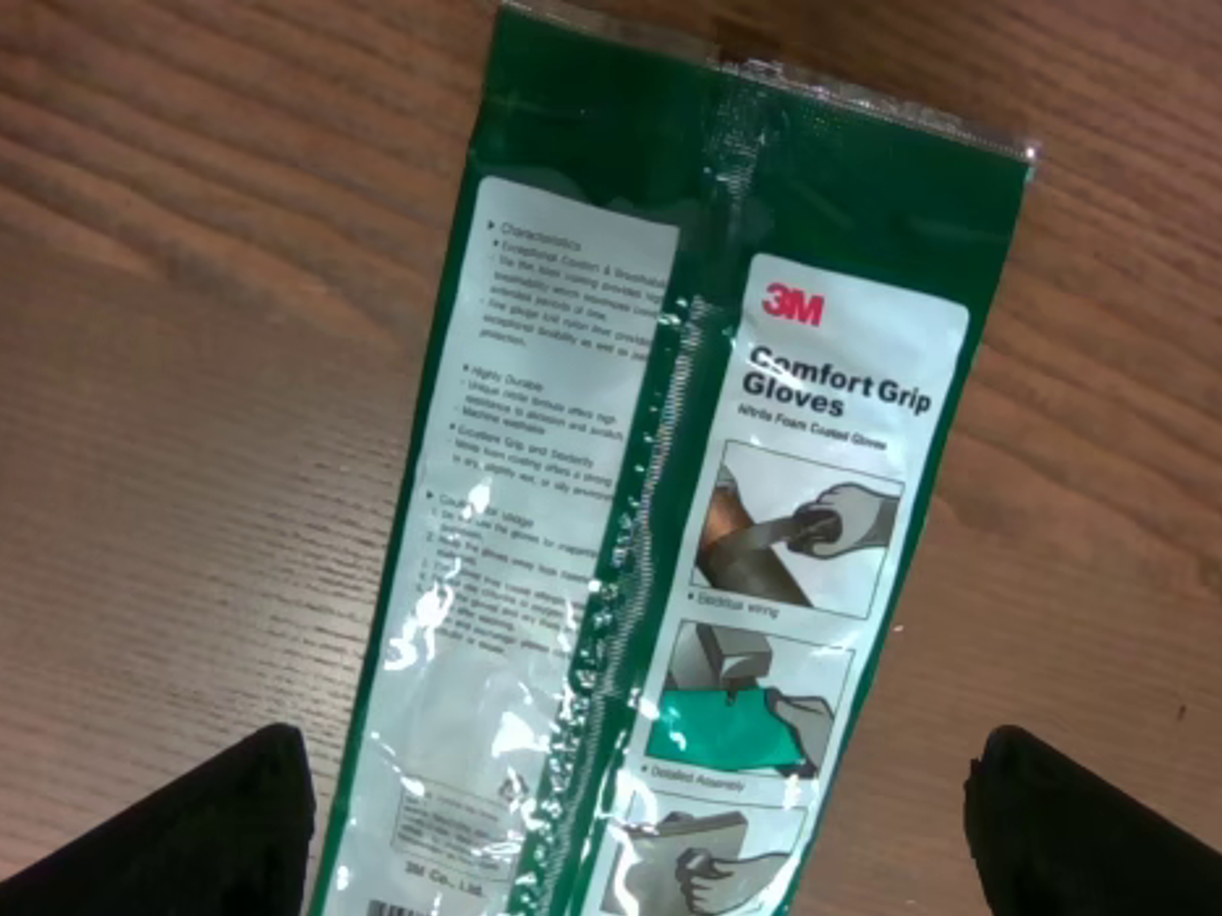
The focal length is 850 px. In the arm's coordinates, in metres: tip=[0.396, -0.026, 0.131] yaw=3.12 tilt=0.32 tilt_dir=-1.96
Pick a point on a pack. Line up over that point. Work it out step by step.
Pack: pixel (733, 221)
Spot straight below the gripper: (578, 529)
Offset right in the image ~ 0.039 m
Offset up in the image ~ 0.077 m
Image right, in the arm's axes = (cos(yaw), sin(yaw)) = (cos(3.12), sin(3.12)) = (-1.000, 0.022)
Image up, in the arm's axes = (-sin(yaw), cos(yaw)) = (-0.022, -1.000)
Move = offset right * image right + offset up * image up = 0.039 * (-1.000, 0.022) + 0.077 * (-0.022, -1.000) = (-0.041, -0.076) m
Target = tip + move = (0.396, -0.026) + (-0.041, -0.076) = (0.355, -0.102) m
Distance to move = sqrt((-0.041)**2 + (-0.076)**2) = 0.086 m
Already lined up (within 0.02 m)? 0.086 >= 0.02, so no
